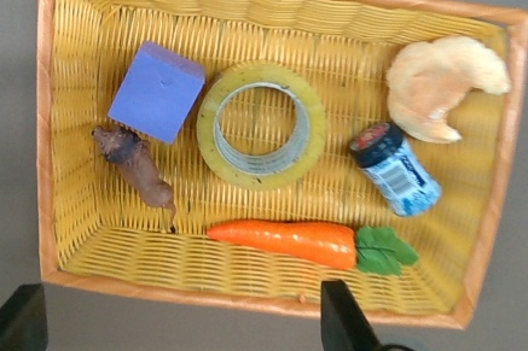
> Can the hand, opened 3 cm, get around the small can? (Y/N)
N
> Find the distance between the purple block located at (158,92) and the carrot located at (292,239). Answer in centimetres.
19.3 cm
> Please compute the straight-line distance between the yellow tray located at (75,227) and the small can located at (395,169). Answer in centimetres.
29.5 cm
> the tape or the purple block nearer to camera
the purple block
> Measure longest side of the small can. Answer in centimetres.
8.8 cm
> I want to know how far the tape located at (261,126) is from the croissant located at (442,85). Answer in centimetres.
16.2 cm
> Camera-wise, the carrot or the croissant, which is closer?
the croissant
